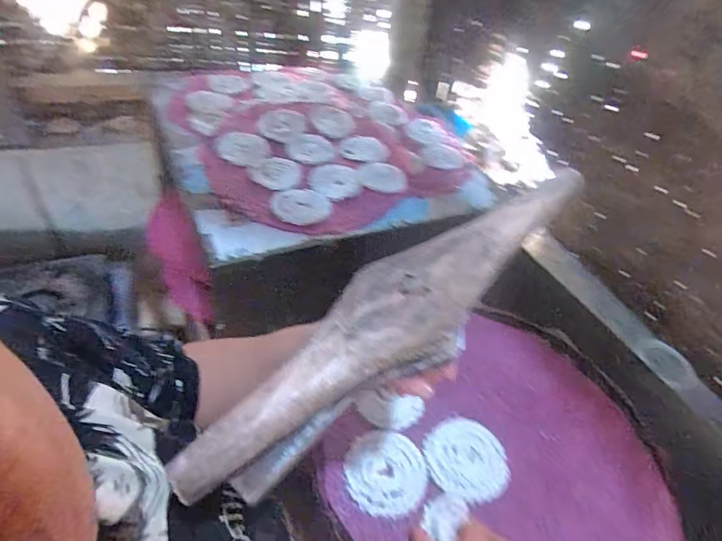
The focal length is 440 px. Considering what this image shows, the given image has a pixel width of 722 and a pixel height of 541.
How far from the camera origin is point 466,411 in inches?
19.96

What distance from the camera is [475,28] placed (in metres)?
1.082

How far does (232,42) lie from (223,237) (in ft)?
2.586

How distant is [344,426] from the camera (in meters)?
0.460

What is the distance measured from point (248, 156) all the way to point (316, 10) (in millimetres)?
701

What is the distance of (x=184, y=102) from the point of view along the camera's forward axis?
0.816 meters

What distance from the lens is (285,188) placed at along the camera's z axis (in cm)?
70.5

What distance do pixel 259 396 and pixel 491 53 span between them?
1.113m

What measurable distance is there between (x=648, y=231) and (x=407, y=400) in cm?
58.1

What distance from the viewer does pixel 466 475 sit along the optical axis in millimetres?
446

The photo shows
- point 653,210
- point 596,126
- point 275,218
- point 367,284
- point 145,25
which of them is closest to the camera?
point 367,284

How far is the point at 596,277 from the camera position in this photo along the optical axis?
2.841 ft

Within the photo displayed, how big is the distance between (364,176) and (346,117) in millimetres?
195

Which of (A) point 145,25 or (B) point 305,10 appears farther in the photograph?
(B) point 305,10

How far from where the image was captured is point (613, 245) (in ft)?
2.754

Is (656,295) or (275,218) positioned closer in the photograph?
(275,218)

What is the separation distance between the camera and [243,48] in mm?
1166

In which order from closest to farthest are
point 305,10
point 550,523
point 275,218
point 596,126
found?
point 550,523, point 275,218, point 596,126, point 305,10

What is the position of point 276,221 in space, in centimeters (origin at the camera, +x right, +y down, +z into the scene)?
(-12.1, -7.0, 63.8)

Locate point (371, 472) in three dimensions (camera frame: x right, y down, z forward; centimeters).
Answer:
(1.1, 19.7, 43.2)

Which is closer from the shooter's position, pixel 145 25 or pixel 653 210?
pixel 653 210

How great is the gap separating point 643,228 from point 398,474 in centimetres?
65.0

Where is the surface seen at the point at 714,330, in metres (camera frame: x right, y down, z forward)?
(0.564, 0.097, 0.707)
